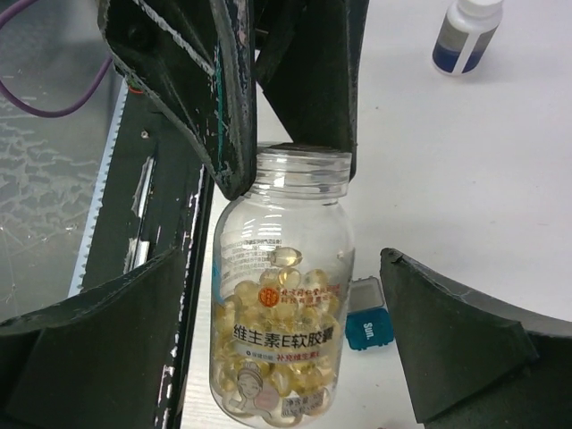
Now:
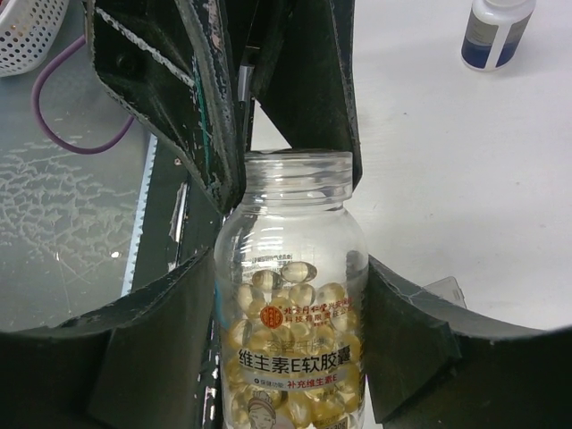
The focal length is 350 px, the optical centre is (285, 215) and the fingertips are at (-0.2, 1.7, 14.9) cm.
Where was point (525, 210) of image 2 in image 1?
[478, 208]
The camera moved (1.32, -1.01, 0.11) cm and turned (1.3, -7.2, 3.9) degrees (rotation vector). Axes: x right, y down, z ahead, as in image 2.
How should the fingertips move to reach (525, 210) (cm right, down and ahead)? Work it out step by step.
In image 1: (478, 208)
Lens distortion: small
Without the rotation = (478, 208) rotated by (-1.3, 7.2, -3.9) degrees = (539, 200)
Shift in x = 539 − 525 = 14 px
Pixels from centre = 539 − 285 = 254 px
Depth = (focal length × move right − pixels from centre × move ahead) ÷ shift = (350 × 1.32 − 254 × 0.11) ÷ 14 = (462 − 27.94) ÷ 14 = 434.06 ÷ 14 = 31.0 cm
Right of the camera ≈ 21.5 cm
Down from the camera ≈ -0.5 cm
Offset = (right, down, depth) − fingertips = (21.5, -0.5, 31.0) − (-0.2, 1.7, 14.9) = (21.7, -2.2, 16.1) cm
Between the fingers? no
